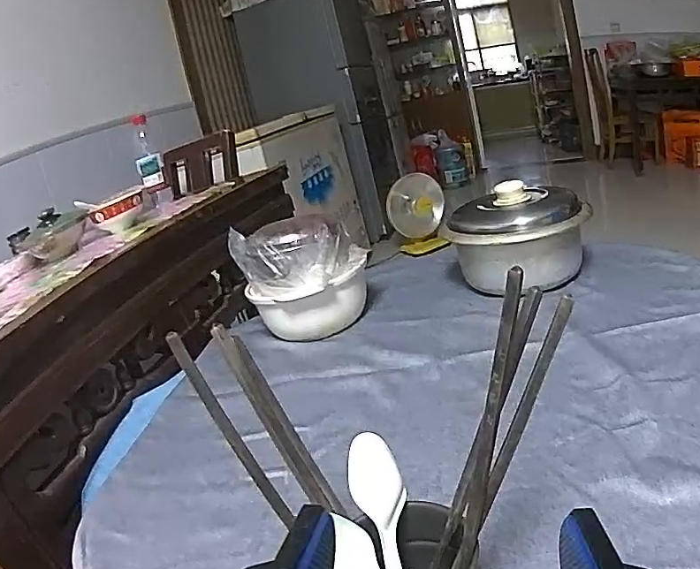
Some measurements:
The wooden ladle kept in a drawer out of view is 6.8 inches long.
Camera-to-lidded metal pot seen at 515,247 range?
Around 0.69 m.
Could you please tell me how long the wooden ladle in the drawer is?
The wooden ladle in the drawer is 6.8 inches long.
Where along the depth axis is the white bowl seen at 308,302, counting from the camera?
Around 0.74 m.
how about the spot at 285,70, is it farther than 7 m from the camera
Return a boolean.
False
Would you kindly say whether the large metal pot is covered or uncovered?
Covered with its lid
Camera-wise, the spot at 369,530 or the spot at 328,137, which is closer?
The spot at 369,530.
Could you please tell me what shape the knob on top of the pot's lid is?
Round
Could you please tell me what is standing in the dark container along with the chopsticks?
A white spoon
